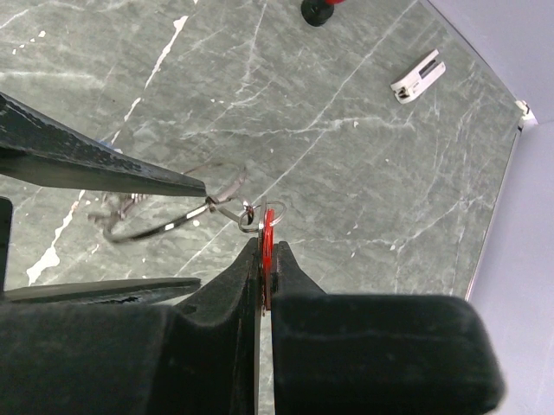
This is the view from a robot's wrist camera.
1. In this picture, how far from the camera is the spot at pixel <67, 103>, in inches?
13.3 in
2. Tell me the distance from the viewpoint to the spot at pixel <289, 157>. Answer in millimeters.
445 mm
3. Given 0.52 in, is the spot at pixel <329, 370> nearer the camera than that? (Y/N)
N
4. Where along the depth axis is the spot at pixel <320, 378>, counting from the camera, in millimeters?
30 mm
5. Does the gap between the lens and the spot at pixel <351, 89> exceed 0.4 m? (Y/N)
Y
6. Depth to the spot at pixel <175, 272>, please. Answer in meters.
0.381 m
